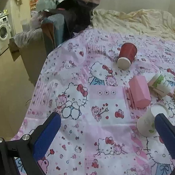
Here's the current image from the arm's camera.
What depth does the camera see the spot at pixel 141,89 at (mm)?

308 millimeters.

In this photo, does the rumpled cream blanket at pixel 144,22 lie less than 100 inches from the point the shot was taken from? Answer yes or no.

Yes

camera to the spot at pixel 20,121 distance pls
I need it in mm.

About 852 millimeters.

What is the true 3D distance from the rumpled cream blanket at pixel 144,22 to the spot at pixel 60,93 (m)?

That's roughly 1.354 meters.

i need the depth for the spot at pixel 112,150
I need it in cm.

The depth is 23.2 centimeters.

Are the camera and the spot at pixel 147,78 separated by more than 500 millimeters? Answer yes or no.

No

